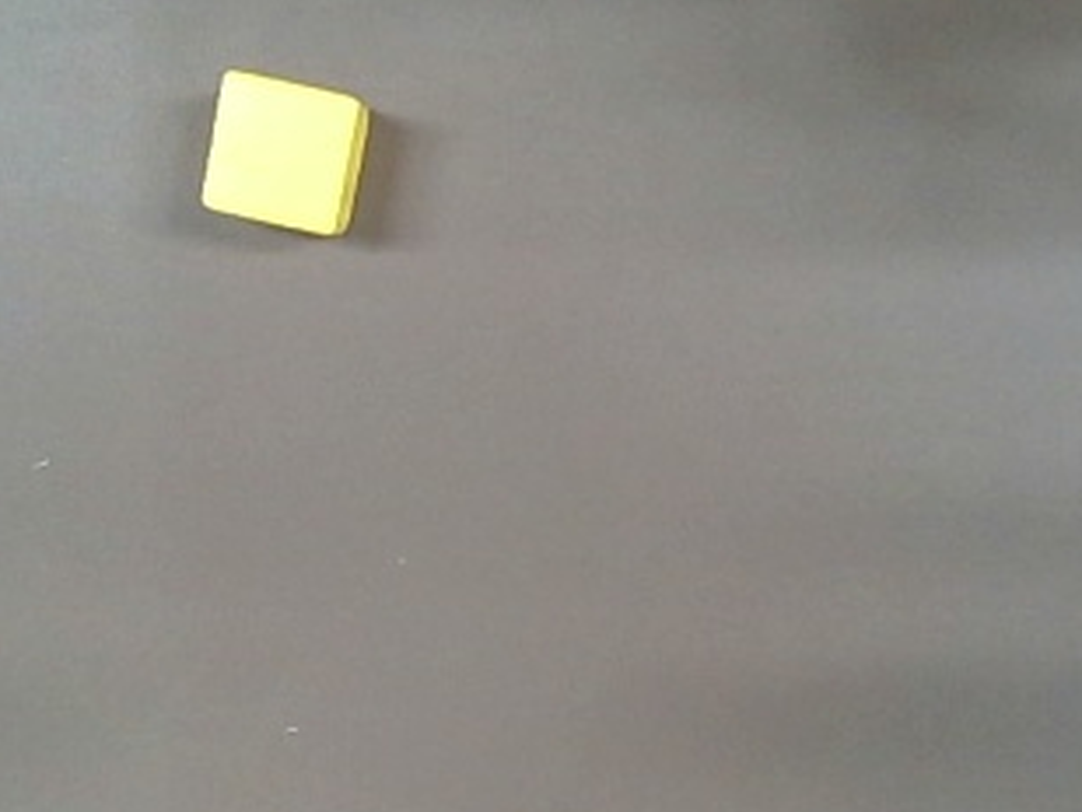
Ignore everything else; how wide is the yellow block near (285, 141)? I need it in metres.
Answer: About 0.053 m across.
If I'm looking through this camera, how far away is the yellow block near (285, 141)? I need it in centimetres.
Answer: The camera is 48.6 cm from the yellow block near (285, 141).
